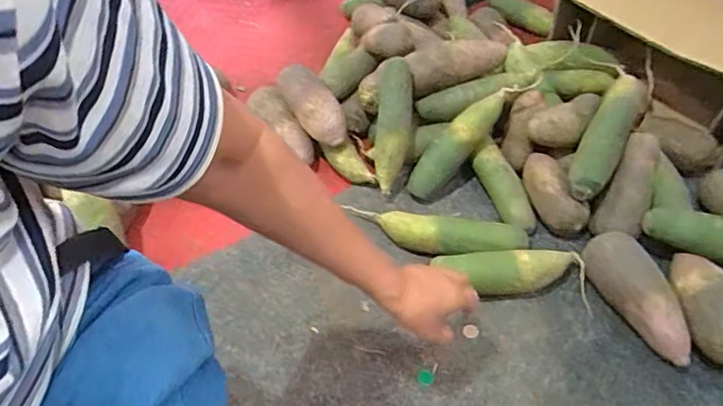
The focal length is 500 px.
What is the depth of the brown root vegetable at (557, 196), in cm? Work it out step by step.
Opposite edges: (526, 158), (579, 232)
Real size ≈ 13.3 cm
Apparent size = √((579 - 526)² + (232 - 158)²) = 91 px
Distance from the camera = focal length · real size / apparent size = 500 · 13.3 / 91 = 73.1 cm
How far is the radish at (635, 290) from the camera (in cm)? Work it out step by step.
Opposite edges: (591, 238), (690, 362)
Real size ≈ 20.1 cm
Apparent size = √((690 - 591)² + (362 - 238)²) = 159 px
Distance from the camera = focal length · real size / apparent size = 500 · 20.1 / 159 = 63.2 cm
